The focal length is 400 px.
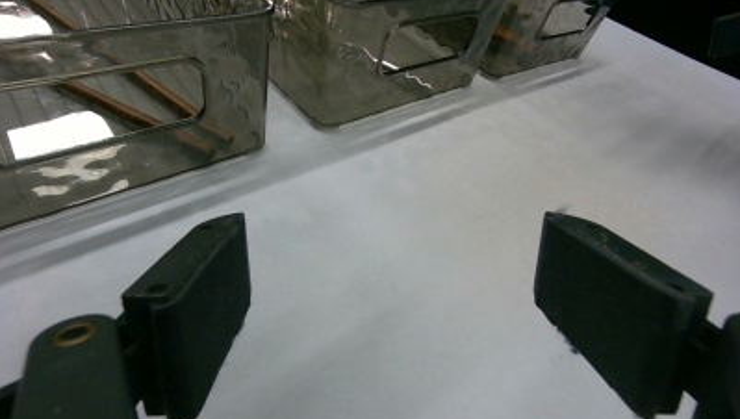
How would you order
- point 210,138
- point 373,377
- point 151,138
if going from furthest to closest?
1. point 210,138
2. point 151,138
3. point 373,377

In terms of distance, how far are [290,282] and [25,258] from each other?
0.334ft

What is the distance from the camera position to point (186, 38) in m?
0.149

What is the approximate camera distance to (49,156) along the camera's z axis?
0.477ft

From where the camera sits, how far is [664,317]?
67 millimetres

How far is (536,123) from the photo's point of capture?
30.2 cm

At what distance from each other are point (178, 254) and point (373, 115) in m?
0.209

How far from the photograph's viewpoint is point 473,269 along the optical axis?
193mm

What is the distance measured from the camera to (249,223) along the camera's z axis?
184mm

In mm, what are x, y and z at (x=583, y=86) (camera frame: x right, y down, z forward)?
(194, -112, 367)

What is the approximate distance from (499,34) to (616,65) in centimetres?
18.6

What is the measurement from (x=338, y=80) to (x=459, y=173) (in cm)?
8.9

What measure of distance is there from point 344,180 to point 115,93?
139 mm

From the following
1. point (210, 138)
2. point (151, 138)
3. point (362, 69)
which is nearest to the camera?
point (151, 138)

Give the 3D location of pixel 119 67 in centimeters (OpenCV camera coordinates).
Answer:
(-9.0, -5.1, 14.0)

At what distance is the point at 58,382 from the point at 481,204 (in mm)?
207

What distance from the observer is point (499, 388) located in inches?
6.10

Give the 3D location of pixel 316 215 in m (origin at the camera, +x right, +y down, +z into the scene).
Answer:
(-0.026, 0.003, 0.195)

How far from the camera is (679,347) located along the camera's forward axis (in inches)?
2.66

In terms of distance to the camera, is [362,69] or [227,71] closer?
[227,71]

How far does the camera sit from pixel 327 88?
0.722ft

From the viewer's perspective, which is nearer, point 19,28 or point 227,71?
point 227,71

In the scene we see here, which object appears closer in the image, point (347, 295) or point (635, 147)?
point (347, 295)
